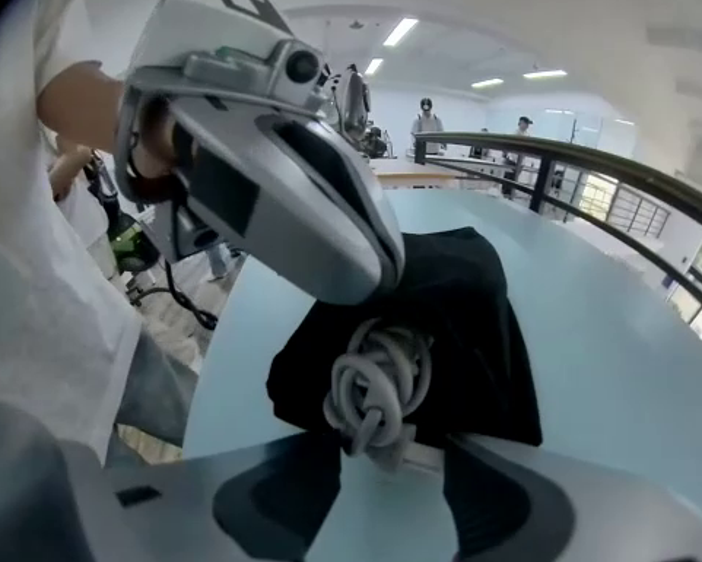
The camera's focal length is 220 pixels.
The distance from the camera to the spot at (569, 289) exceeds that to the spot at (367, 518) by 0.166 metres.
The range from the camera to the spot at (590, 264) is 0.321 metres.
The camera depth at the spot at (356, 469) is 0.125 metres.
In camera coordinates, the spot at (564, 238) has a depth of 0.431 metres.
Weighing the spot at (548, 304) against the spot at (539, 377) for camera distance, the nearer is the spot at (539, 377).
